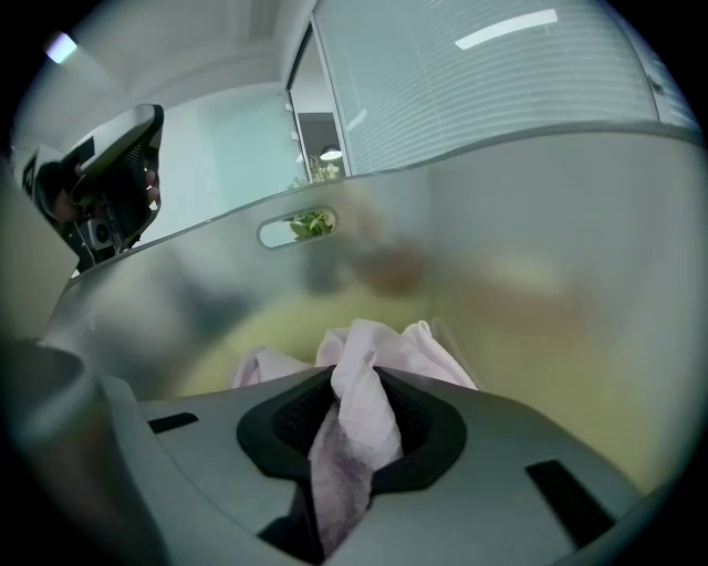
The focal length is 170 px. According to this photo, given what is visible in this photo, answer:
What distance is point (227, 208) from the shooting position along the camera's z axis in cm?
131.9

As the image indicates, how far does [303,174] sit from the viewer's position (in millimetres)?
1522

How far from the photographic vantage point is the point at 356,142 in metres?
0.672

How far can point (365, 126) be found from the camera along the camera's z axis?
0.579 metres

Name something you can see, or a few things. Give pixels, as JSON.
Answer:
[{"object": "frosted basket wall", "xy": [520, 221]}, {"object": "pink cloth", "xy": [382, 348]}]

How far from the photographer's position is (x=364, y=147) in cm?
65.0

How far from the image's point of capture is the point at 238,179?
4.151 ft

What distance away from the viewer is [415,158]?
0.473m

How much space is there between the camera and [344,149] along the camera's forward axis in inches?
29.78
